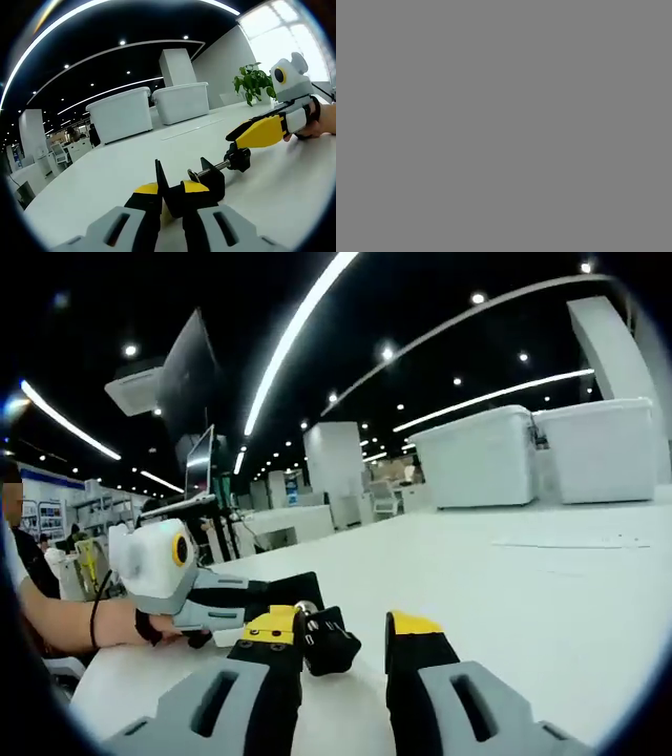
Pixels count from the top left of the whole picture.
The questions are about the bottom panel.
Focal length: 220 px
What distance is there between the spot at pixel 467,641 and the spot at pixel 466,626?
A) 3.9 cm
B) 2.1 cm
Answer:
B
How far from the camera would you say the spot at pixel 467,641 is?
A) 12.6 cm
B) 23.1 cm
Answer:
A
Can you tell how far the spot at pixel 374,430 is from the camera?
A) 514.2 cm
B) 784.1 cm
Answer:
A
The spot at pixel 466,626 is how far from the camera?
A) 14.6 cm
B) 6.8 cm
Answer:
A
What is the distance between the camera and the spot at pixel 290,570?
A) 38.6 cm
B) 56.3 cm
Answer:
A
Need to know if the spot at pixel 294,451 is further from the camera than the spot at pixel 460,630.
A) Yes
B) No
Answer:
A
What distance is the spot at pixel 293,435 from the camera at?
A) 338.9 cm
B) 235.6 cm
C) 487.5 cm
Answer:
C
